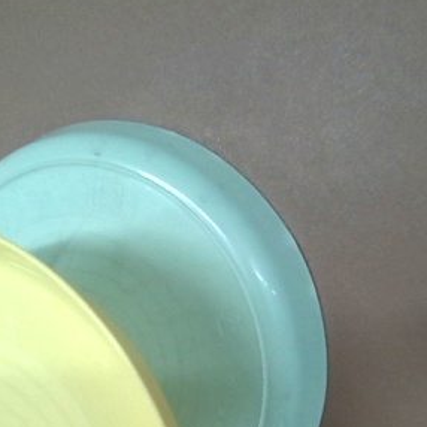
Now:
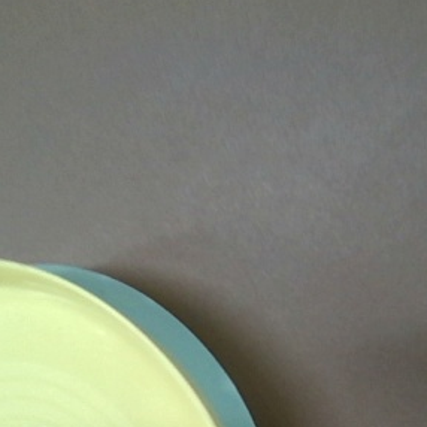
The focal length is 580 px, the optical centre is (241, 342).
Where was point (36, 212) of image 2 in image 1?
[99, 67]
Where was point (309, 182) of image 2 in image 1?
[381, 33]
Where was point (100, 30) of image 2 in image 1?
out of view
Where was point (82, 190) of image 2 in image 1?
[148, 43]
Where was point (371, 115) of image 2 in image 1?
out of view
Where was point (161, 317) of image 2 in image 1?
[224, 169]
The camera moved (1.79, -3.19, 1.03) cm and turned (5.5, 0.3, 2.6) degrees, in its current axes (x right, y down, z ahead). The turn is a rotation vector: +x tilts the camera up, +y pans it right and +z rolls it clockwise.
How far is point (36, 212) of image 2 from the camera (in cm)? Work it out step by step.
Same point in image 1: (99, 67)
Lens distortion: small
Corrected for the turn = (99, 67) rotated by (-5.5, -0.3, -2.6) degrees = (91, 139)
Shift in y = 139 - 212 = -73 px
Pixels from centre = 139 - 342 = -203 px
Depth = (focal length * move down - pixels from centre * move ahead) / shift = (580 * (-3.19) - (-203) * 1.03) / (-73) = (-1850.2 - (-209.09)) / (-73) = -1641.11 / (-73) = 22.5 cm
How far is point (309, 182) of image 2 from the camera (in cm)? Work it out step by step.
Same point in image 1: (381, 33)
Lens distortion: small
Corrected for the turn = (381, 33) rotated by (-5.5, -0.3, -2.6) degrees = (359, 96)
Shift in y = 96 - 182 = -86 px
Pixels from centre = 96 - 342 = -246 px
Depth = (focal length * move down - pixels from centre * move ahead) / shift = (580 * (-3.19) - (-246) * 1.03) / (-86) = (-1850.2 - (-253.38)) / (-86) = -1596.82 / (-86) = 18.6 cm
